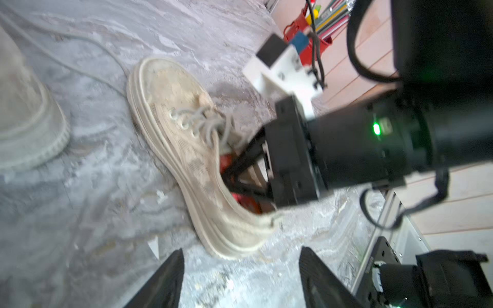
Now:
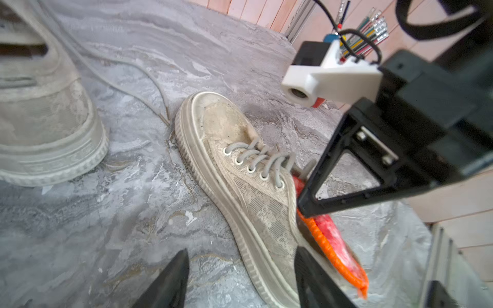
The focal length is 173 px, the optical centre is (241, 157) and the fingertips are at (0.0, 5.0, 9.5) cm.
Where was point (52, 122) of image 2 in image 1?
[3, 112]
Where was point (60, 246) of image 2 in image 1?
[32, 229]
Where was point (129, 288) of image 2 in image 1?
[105, 260]
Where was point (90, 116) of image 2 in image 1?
[44, 102]
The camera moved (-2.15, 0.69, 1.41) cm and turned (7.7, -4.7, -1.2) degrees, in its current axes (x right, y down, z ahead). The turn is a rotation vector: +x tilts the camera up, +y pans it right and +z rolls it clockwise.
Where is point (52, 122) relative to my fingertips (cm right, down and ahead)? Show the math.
Match in image 1: (3, 112)
Lens distortion: small
Without the rotation = (3, 112) rotated by (-7.7, 4.7, 1.2) degrees = (46, 135)
Shift in y = 135 − 122 = 13 px
Pixels from centre = 135 − 157 = -22 px
Depth = (focal length × move down − pixels from centre × move ahead) ÷ shift = (173 × 0.69 − (-22) × 1.41) ÷ 13 = (119.37 − (-31.02)) ÷ 13 = 150.39 ÷ 13 = 11.6 cm
Right of the camera = (x − centre x) × depth ÷ focal length = (52 − 241) × 11.6 ÷ 173 = -12.7 cm
Down from the camera = (y − centre y) × depth ÷ focal length = (122 − 157) × 11.6 ÷ 173 = -2.3 cm
Offset = (right, down, depth) − fingertips = (-12.7, -2.3, 11.6) − (0.0, 5.0, 9.5) = (-12.7, -7.3, 2.1) cm
Between the fingers? no
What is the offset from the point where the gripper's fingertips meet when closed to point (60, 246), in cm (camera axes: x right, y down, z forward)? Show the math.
Match in image 1: (32, 229)
Lens distortion: small
Without the rotation = (32, 229) rotated by (-7.7, 4.7, 1.2) degrees = (51, 246)
Shift in x = 51 − 60 = -9 px, too small to triangulate
Depth ≈ 12.8 cm
Right of the camera ≈ -13.5 cm
Down from the camera ≈ 6.2 cm
Offset = (right, down, depth) − fingertips = (-13.5, 6.2, 12.8) − (0.0, 5.0, 9.5) = (-13.5, 1.2, 3.3) cm
Between the fingers? no
